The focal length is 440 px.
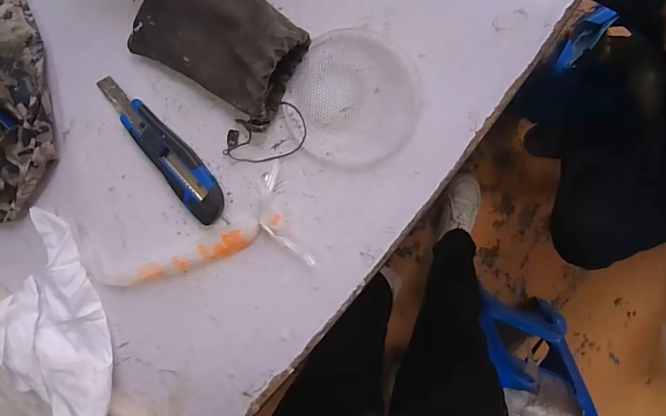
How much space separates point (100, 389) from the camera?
42.2 centimetres

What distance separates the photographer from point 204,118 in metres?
0.38

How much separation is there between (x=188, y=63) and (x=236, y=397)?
1.117ft

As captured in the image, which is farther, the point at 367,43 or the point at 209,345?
the point at 209,345

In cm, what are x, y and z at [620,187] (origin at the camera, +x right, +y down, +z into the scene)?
(38.6, -3.3, 49.1)

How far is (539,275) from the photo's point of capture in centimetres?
113.0

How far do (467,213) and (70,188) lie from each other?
2.964ft

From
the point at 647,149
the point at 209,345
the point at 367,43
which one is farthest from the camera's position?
the point at 647,149

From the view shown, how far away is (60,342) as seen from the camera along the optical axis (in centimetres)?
43.6

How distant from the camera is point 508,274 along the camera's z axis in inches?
44.92

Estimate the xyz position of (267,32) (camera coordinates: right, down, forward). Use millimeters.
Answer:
(-49, -135, 314)

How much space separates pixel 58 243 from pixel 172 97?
0.713 feet

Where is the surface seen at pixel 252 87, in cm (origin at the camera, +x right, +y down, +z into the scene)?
(-6.2, -9.3, 32.5)

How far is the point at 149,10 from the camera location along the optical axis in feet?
1.10

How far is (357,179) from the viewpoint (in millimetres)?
372

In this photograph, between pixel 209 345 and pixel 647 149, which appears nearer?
pixel 209 345

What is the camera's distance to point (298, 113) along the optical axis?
0.36 metres

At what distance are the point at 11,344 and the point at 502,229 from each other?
1.11 meters

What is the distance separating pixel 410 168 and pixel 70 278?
373 mm

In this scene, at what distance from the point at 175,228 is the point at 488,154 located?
90.0 centimetres

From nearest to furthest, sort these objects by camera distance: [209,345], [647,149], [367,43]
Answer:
[367,43] → [209,345] → [647,149]

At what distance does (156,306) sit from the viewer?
1.387 ft
